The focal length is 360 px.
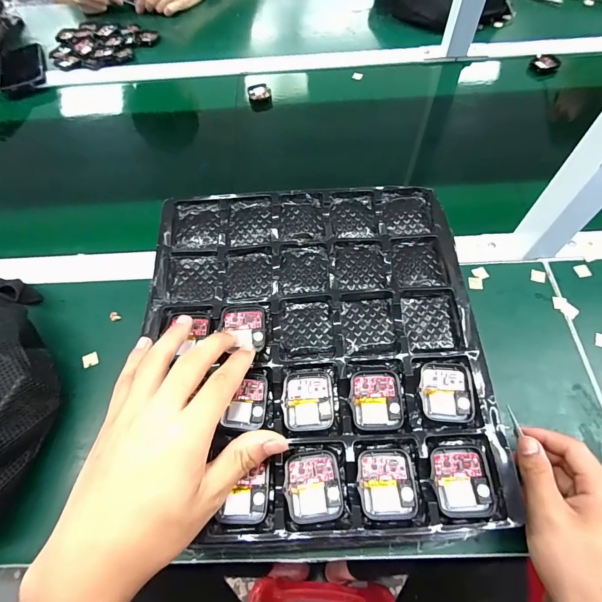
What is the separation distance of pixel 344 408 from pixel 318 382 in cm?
2.7

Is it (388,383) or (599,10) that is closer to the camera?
(388,383)

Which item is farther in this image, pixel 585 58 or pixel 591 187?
pixel 585 58

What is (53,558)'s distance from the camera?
7.63 inches

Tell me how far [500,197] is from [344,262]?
33.1 cm

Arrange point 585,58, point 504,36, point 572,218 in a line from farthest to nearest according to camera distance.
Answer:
point 504,36 > point 585,58 > point 572,218

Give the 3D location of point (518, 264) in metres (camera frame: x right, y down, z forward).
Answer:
(0.267, -0.044, 0.444)

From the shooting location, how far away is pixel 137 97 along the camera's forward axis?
1071 millimetres

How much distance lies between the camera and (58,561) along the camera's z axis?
0.192 m

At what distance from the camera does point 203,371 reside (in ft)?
0.810

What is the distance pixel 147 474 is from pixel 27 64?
0.869 meters

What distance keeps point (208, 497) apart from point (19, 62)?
2.994 ft

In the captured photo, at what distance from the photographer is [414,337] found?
0.288 metres

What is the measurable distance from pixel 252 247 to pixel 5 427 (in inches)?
11.00

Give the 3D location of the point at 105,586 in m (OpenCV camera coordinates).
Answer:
(-0.100, 0.147, 0.186)

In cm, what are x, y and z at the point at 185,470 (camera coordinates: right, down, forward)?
(-6.6, 9.7, 20.7)

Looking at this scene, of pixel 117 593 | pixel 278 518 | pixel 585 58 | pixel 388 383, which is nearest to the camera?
pixel 117 593

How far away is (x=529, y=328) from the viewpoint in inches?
16.09

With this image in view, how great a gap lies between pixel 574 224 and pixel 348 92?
1.628ft

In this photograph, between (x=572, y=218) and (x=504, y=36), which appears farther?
(x=504, y=36)

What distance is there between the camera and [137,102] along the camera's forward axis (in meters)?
1.086

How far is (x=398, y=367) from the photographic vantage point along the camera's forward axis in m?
0.280

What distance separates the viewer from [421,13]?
695 millimetres
